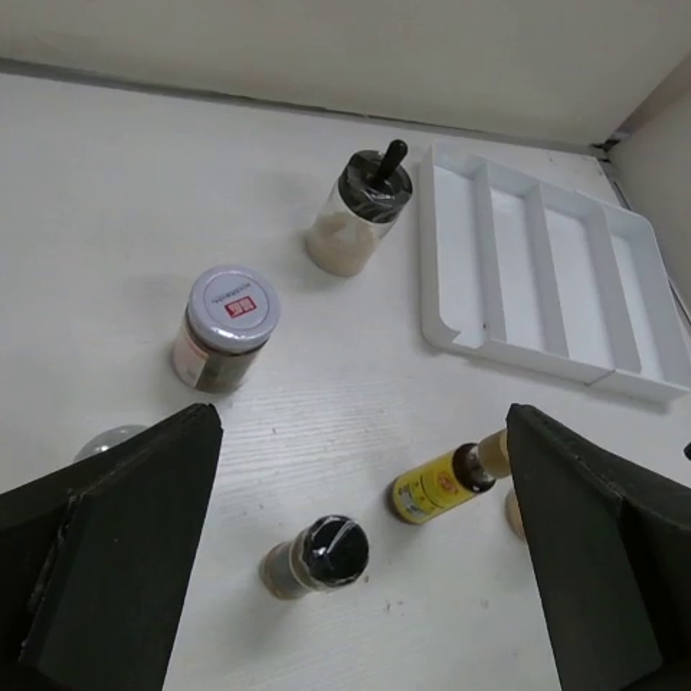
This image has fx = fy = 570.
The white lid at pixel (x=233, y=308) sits 250 mm from the gripper's fingertips.
